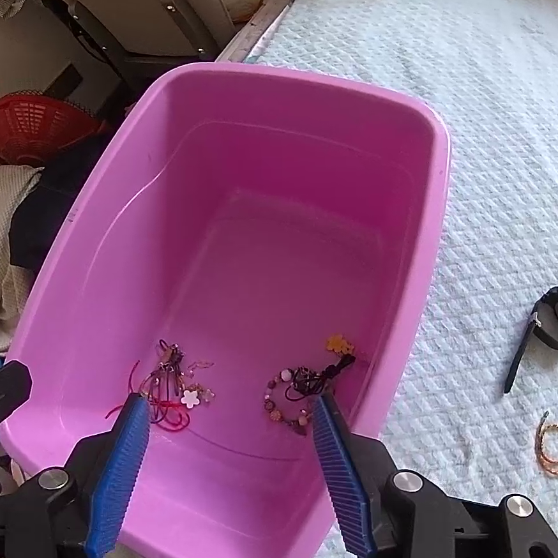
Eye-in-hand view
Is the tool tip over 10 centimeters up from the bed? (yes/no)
yes
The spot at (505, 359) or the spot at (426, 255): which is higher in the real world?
the spot at (426, 255)
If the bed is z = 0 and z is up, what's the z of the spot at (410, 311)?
18.0 centimeters
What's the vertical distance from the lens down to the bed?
39.6 centimeters
